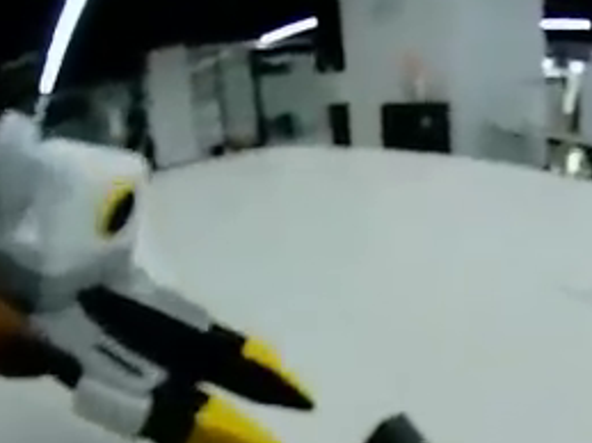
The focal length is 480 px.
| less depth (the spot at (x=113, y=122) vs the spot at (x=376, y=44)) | spot at (x=376, y=44) |
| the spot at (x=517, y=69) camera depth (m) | 2.84 |
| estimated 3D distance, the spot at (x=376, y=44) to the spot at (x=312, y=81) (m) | 2.89 |
